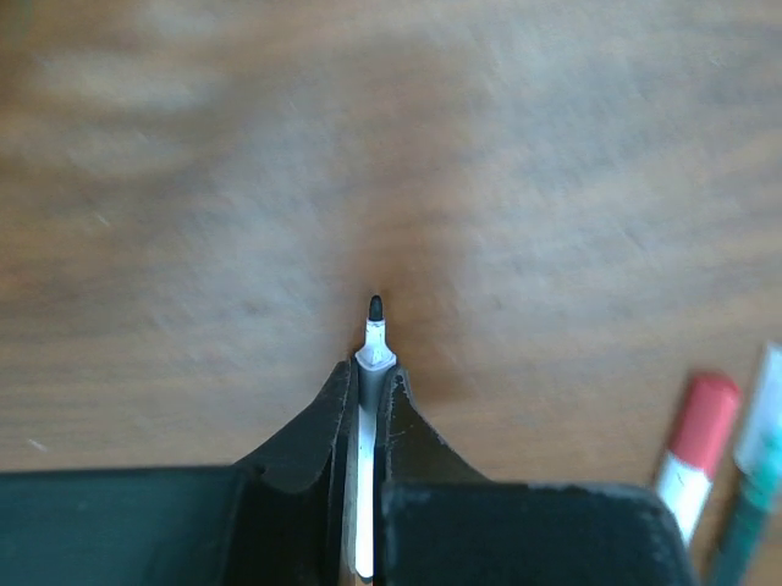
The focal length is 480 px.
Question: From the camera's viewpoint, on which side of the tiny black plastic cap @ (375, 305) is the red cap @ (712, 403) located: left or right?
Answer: Right.

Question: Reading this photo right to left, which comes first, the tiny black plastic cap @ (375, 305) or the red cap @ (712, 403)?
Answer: The red cap.

